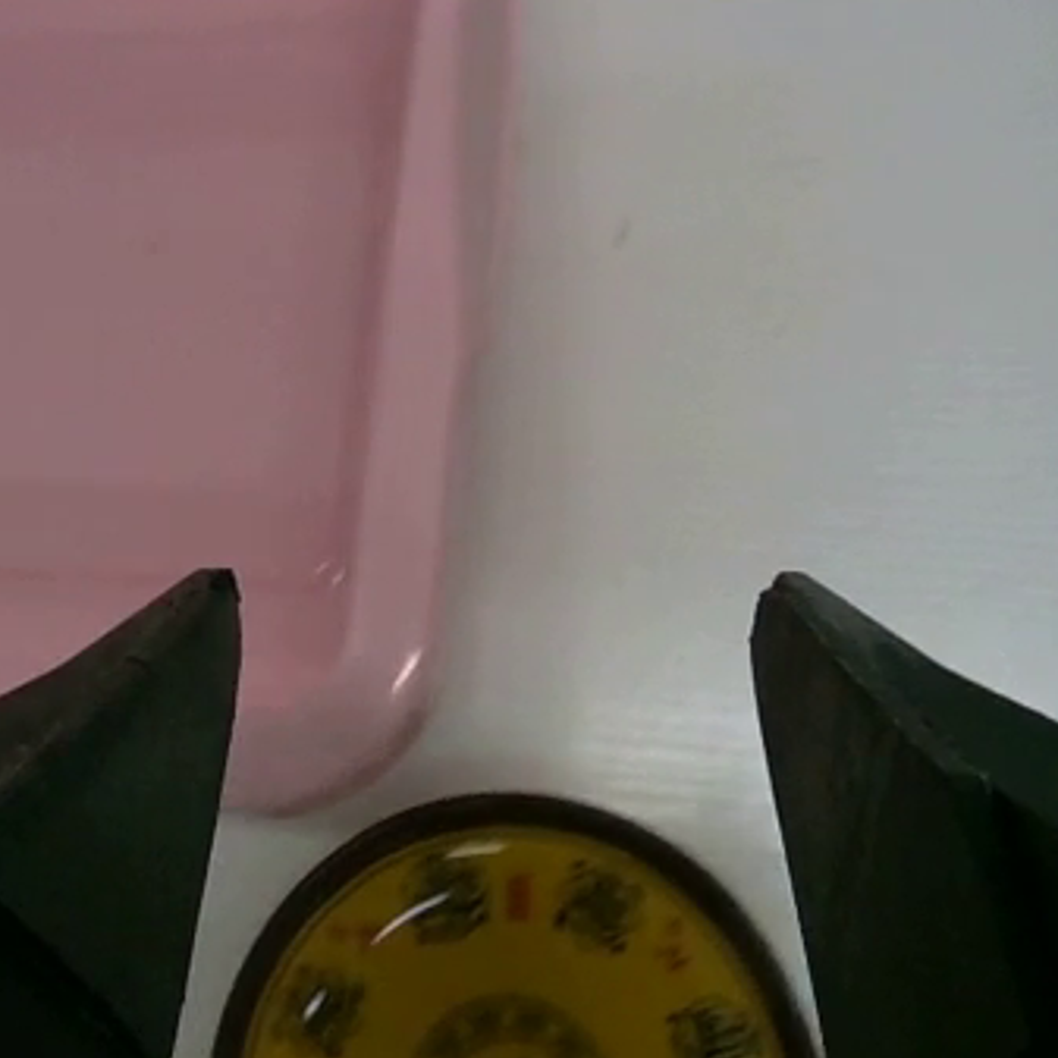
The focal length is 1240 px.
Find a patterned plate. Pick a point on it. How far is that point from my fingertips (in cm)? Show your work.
Where the fingertips would meet: pixel (495, 600), depth ~ 14.9 cm
Patterned plate: pixel (507, 977), depth ~ 31.5 cm
Forward = object depth - fingertip depth = 31.5 - 14.9 = 16.6 cm
Right of the fingertips ~ 0.0 cm
Down from the fingertips ~ 12.1 cm
Total distance = sqrt(forward**2 + right**2 + down**2) = sqrt(16.6**2 + 0.0**2 + 12.1**2) = 20.5 cm
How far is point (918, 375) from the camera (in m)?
0.354
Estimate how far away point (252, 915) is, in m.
0.328
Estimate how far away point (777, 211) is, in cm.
37.6
